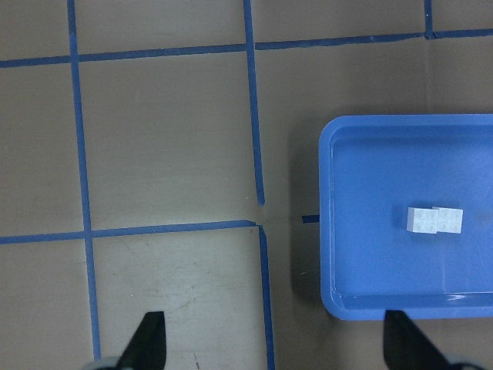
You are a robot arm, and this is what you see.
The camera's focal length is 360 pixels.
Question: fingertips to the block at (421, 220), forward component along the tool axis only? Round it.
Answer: approx. 12 inches

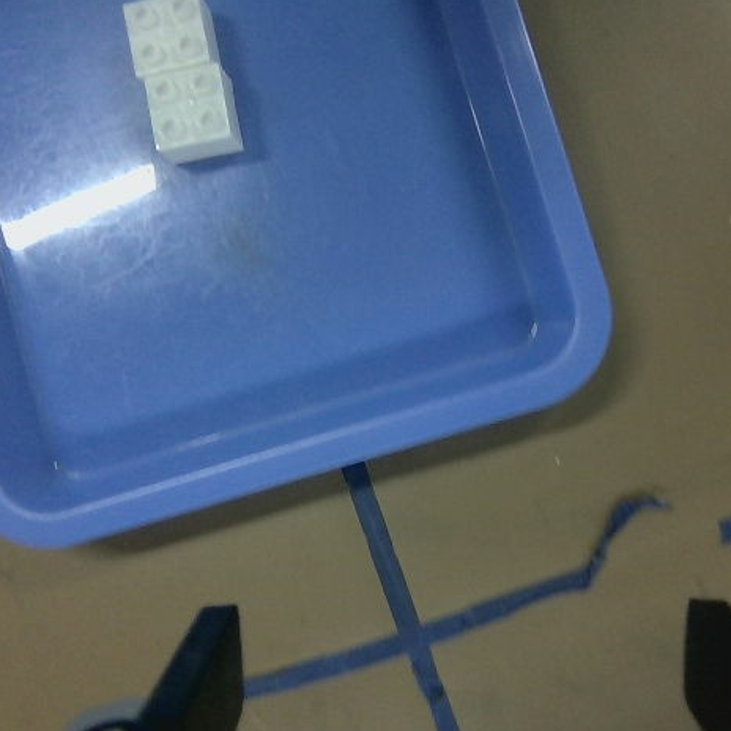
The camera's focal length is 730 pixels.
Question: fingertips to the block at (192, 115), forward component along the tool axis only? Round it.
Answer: approx. 6 inches

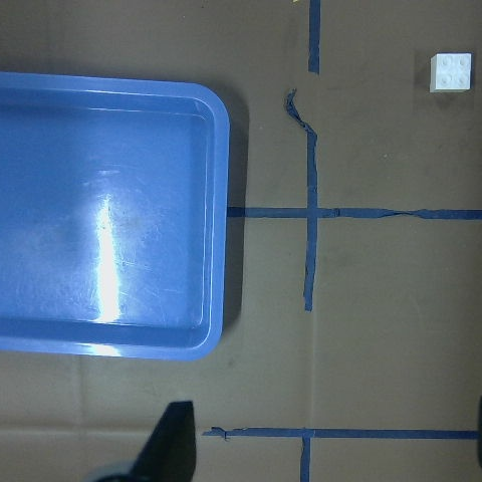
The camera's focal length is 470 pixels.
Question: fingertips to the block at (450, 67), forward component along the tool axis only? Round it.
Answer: approx. 11 inches

